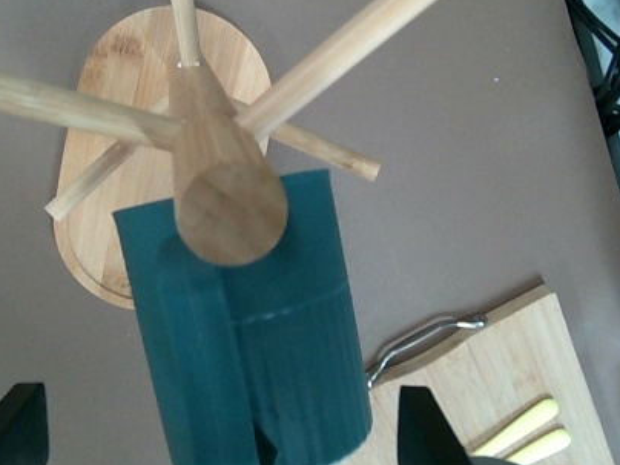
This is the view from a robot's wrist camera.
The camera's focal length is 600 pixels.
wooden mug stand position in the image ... column 186, row 134
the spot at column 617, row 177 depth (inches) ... 20.3
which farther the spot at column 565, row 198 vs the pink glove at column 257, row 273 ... Pink glove not visible.
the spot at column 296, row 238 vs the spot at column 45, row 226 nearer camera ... spot at column 296, row 238
